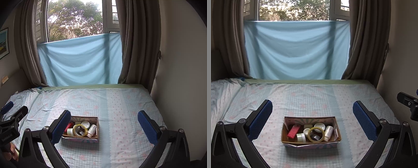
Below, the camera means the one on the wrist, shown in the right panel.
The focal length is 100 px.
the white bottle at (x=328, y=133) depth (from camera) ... 51.5 centimetres
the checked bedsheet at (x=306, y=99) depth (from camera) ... 79.0 centimetres
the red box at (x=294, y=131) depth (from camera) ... 51.6 centimetres
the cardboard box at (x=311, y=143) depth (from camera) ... 41.7 centimetres
